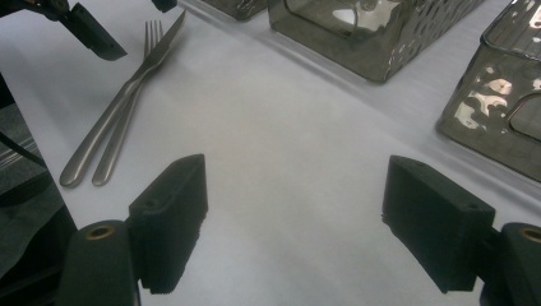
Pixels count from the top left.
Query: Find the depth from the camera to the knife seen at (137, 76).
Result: 26.5 cm
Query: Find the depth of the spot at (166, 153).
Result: 22.5 cm
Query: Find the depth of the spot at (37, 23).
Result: 36.7 cm
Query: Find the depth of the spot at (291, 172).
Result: 20.4 cm
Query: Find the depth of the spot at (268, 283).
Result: 16.2 cm
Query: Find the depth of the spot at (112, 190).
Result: 21.0 cm
